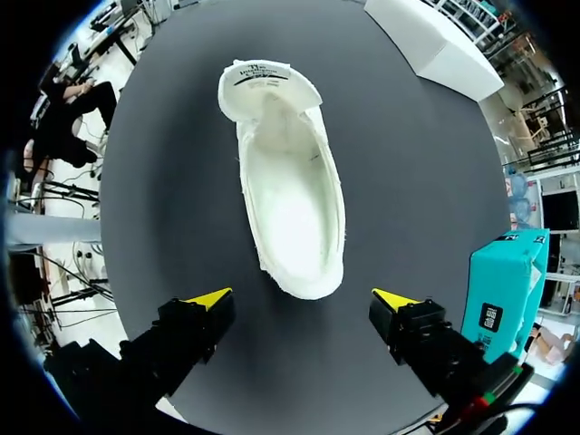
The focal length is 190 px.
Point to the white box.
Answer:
(435, 41)

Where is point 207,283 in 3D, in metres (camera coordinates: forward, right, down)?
(0.219, -0.125, 0.079)

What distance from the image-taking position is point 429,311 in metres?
0.065

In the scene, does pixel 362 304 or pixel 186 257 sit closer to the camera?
pixel 186 257

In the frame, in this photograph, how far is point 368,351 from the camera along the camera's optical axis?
0.792ft

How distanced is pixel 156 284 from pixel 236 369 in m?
0.178

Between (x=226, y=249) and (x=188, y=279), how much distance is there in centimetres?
7.2

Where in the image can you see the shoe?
(285, 200)

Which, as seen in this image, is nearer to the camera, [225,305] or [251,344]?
[225,305]

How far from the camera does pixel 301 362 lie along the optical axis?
0.229 meters

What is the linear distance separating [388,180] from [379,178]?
16 millimetres

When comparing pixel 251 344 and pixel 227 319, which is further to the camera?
pixel 251 344

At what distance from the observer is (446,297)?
10.26 inches

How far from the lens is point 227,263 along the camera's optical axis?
22.3cm

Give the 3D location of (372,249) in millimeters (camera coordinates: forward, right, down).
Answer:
(245, 95, 36)

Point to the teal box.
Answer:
[503, 290]

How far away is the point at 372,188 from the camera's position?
0.248 meters

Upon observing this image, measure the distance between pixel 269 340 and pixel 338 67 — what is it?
0.456 metres

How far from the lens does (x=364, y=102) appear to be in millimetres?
254

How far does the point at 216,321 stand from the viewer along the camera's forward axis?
0.082 m
